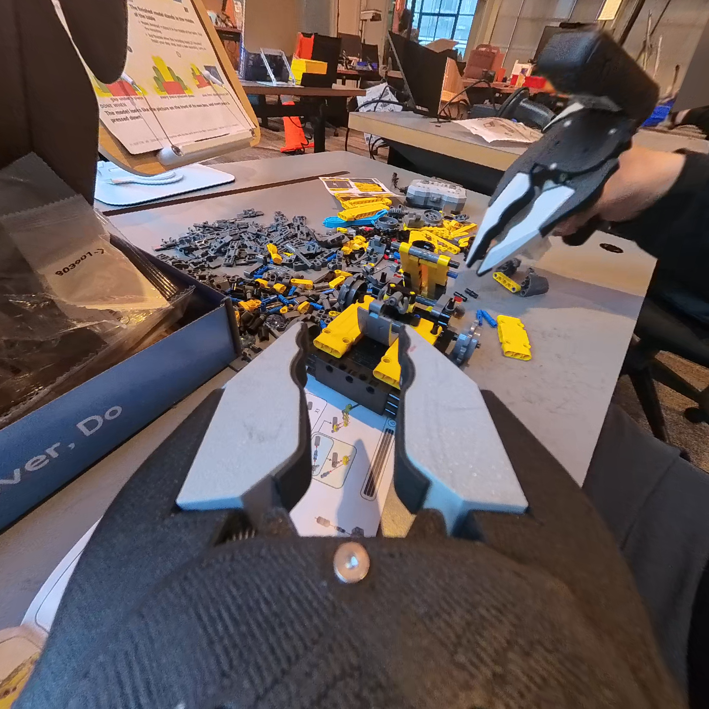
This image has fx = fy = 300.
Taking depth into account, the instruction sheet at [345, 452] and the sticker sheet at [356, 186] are 0.574m apart.
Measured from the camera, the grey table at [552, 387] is 0.250m away.
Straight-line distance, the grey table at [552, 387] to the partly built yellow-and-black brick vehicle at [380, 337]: 0.160m.
